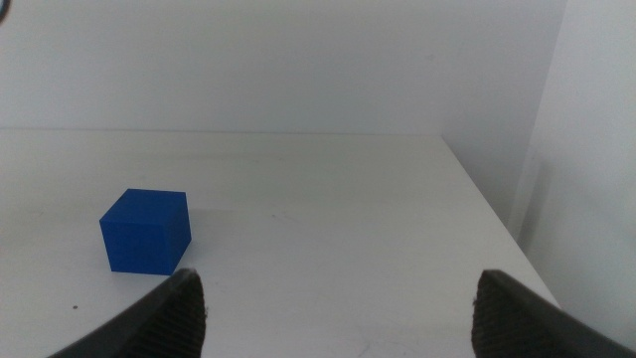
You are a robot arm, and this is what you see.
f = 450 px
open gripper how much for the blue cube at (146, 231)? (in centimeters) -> Roughly 7.4 cm.
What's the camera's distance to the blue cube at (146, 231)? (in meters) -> Roughly 0.351 m.
